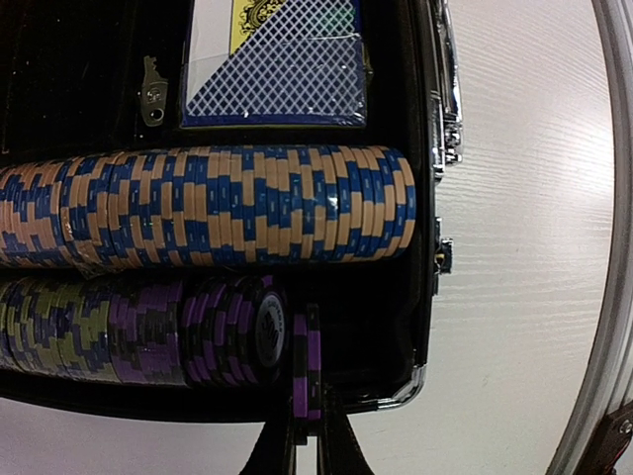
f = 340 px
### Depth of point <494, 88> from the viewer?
Around 14.9 centimeters

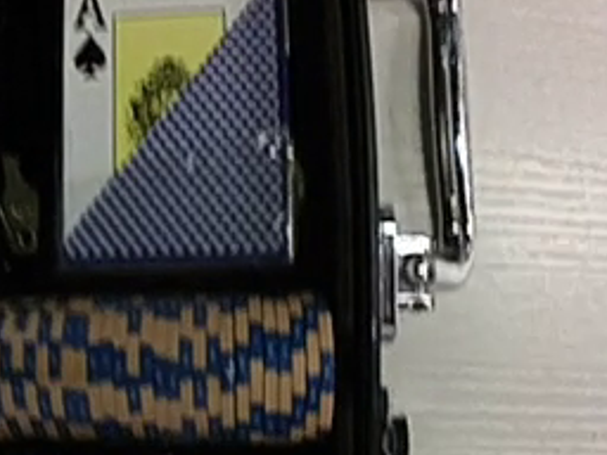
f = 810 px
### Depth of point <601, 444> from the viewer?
Around 24.1 centimeters

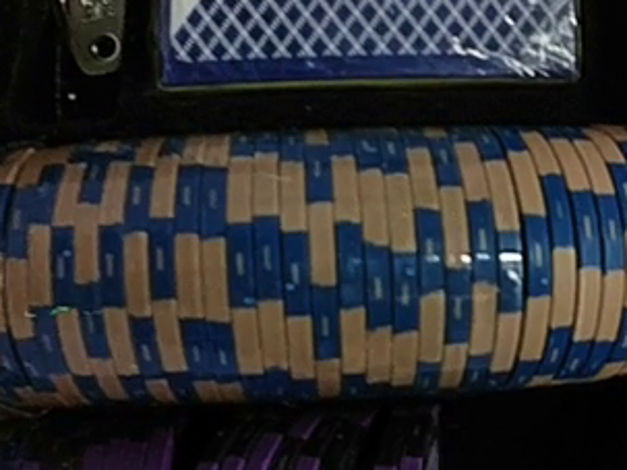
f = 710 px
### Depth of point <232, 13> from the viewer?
Around 10.2 centimeters

